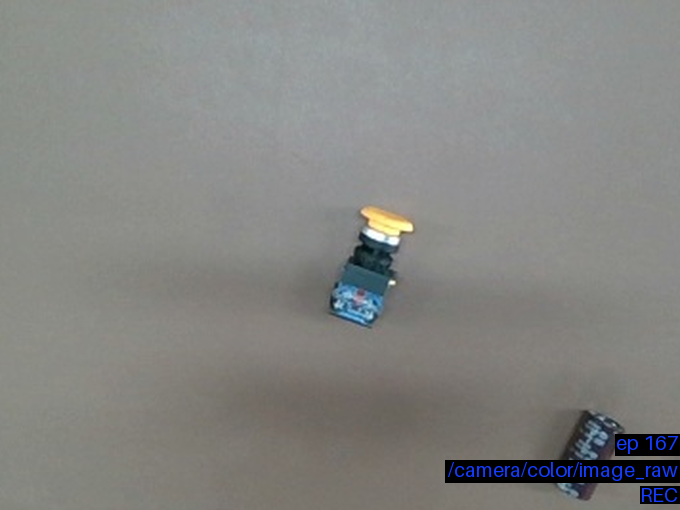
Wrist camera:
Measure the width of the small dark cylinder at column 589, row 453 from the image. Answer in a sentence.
A gripper closing on the small dark cylinder at column 589, row 453 needs an opening of about 3.3 cm.
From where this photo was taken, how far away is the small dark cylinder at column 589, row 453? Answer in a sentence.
From the viewpoint of this photo, the small dark cylinder at column 589, row 453 is 54.5 cm away.
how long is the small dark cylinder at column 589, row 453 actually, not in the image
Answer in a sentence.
Physically, the small dark cylinder at column 589, row 453 is about 6.3 cm in length.
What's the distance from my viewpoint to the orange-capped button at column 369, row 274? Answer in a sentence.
The depth of the orange-capped button at column 369, row 274 is 52.0 cm.
